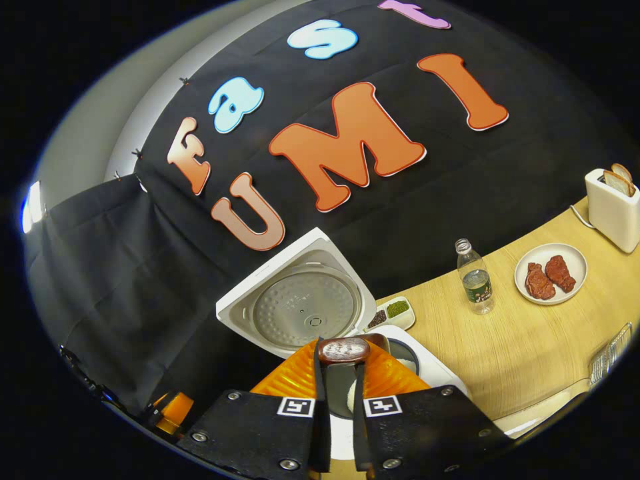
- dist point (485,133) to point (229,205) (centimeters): 94
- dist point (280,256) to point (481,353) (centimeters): 47
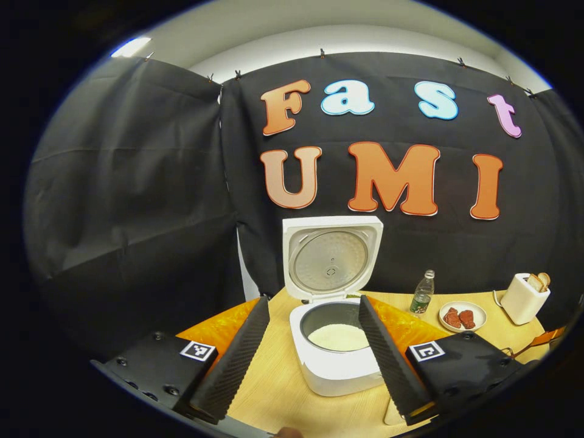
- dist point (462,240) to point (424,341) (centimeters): 82
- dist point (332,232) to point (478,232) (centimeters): 70
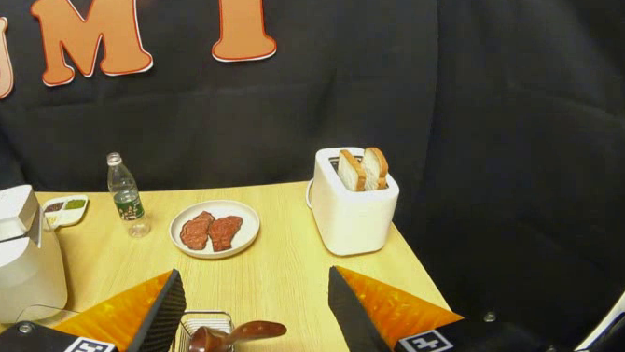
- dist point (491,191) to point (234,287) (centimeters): 67
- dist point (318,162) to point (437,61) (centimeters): 54
